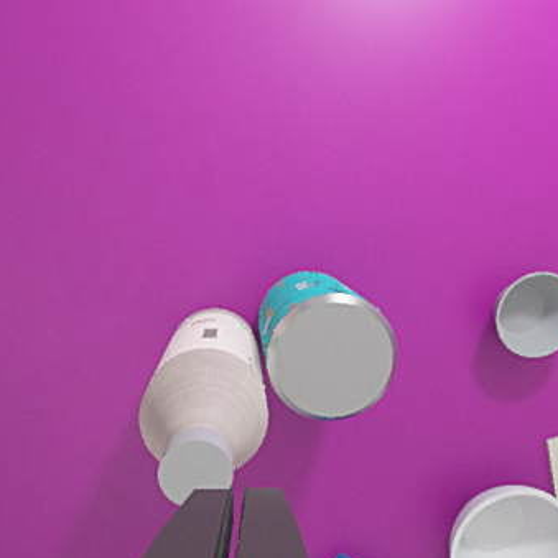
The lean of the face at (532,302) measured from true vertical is 89 degrees.
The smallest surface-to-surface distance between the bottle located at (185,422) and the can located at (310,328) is 0.5 centimeters.
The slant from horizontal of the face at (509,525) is 0 degrees.
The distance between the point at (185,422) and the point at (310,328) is 8.7 centimeters.
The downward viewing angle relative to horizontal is 81 degrees.
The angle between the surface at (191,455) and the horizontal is 0 degrees.
